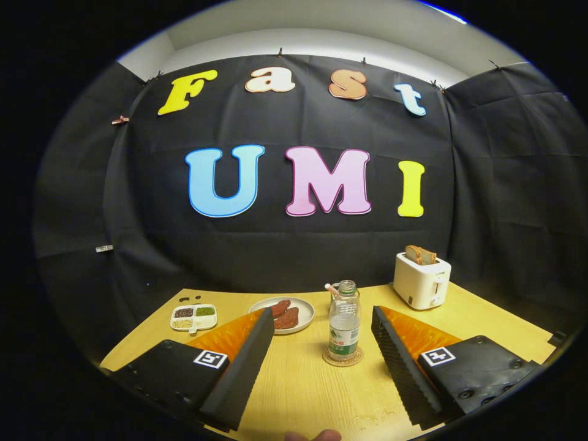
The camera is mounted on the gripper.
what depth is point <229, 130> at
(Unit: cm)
I'd estimate 71.0 cm.
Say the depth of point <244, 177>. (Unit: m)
I'd say 0.717 m.
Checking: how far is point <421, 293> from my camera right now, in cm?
45.2 cm, roughly.
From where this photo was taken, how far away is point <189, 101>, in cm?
I'd say 68.8 cm.
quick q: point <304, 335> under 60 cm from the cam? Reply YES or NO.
YES.
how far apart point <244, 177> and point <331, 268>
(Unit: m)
About 0.522 m apart.
